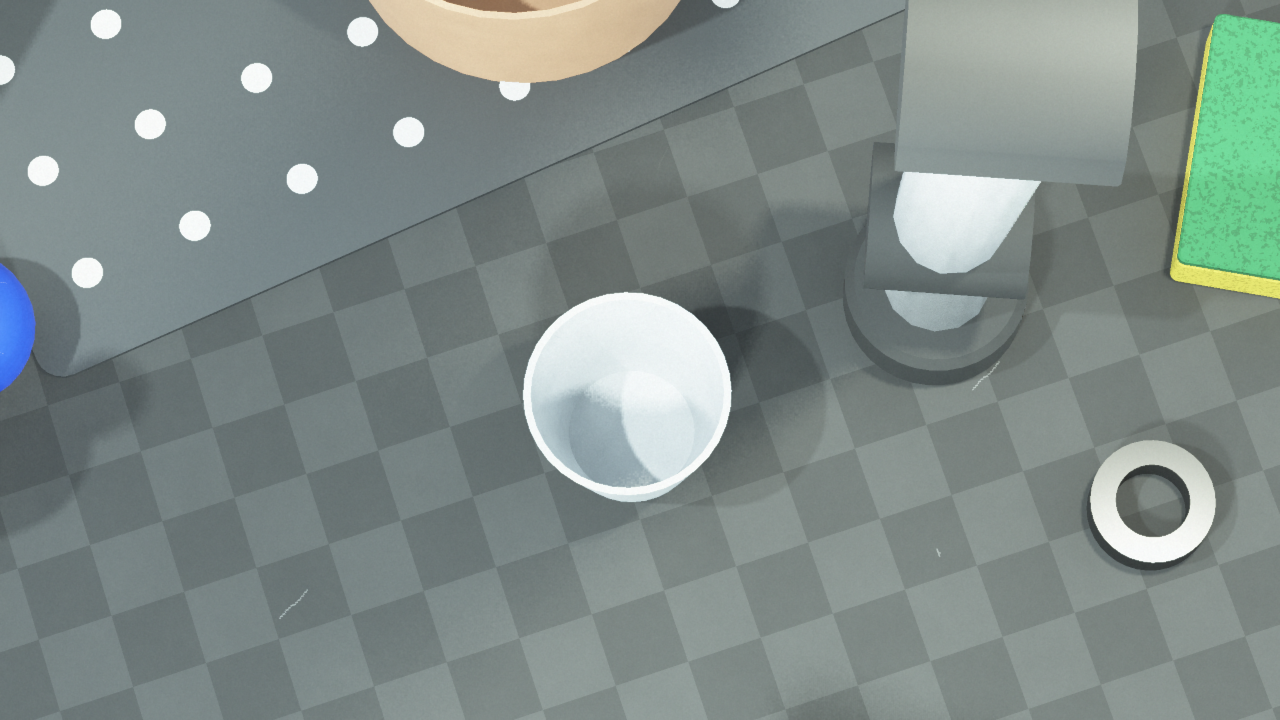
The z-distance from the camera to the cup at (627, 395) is 1.70m.
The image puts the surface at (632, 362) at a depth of 1.70m.
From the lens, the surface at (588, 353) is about 1.67m away.
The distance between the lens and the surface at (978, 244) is 1.44m.
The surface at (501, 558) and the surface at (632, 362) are 0.10m apart.
